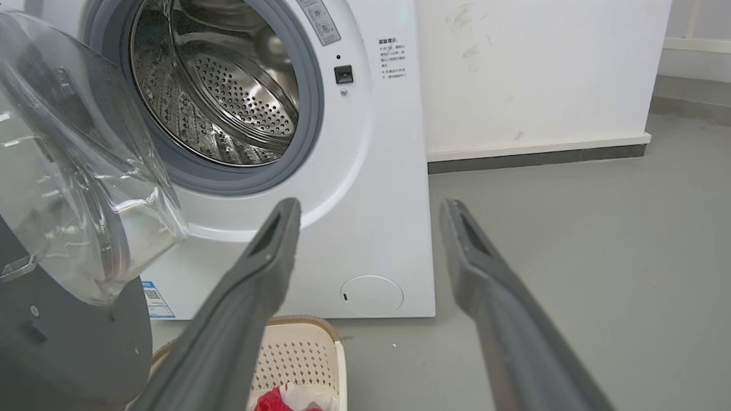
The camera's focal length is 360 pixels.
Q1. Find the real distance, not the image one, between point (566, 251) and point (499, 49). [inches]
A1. 21.5 in

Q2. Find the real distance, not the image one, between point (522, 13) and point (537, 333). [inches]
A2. 40.6 in

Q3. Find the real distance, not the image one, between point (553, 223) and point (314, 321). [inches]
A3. 25.5 in

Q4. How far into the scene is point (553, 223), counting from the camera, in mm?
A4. 881 mm

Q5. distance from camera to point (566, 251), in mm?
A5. 797 mm

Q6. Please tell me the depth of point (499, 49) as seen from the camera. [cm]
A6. 93.6 cm

